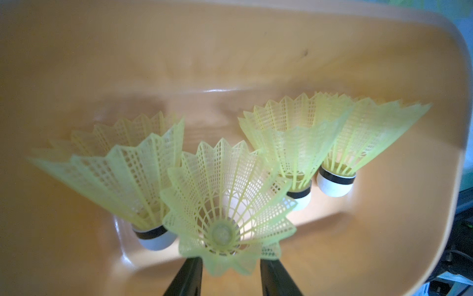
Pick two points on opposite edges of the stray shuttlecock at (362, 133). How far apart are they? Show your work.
Physical size ≈ 3.4 cm
Opposite edges: (347, 119), (381, 152)
Apparent size = √((381 - 347)² + (152 - 119)²) = 47 px
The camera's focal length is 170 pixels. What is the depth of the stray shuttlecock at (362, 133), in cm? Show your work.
Distance from the camera = focal length × physical size / apparent size = 170 × 3.4 / 47 = 12.3 cm
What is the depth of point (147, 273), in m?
0.13
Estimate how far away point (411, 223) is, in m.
0.13
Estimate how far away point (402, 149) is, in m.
0.13
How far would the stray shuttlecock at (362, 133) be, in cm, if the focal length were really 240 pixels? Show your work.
Distance from the camera = focal length × physical size / apparent size = 240 × 3.4 / 47 = 17.4 cm
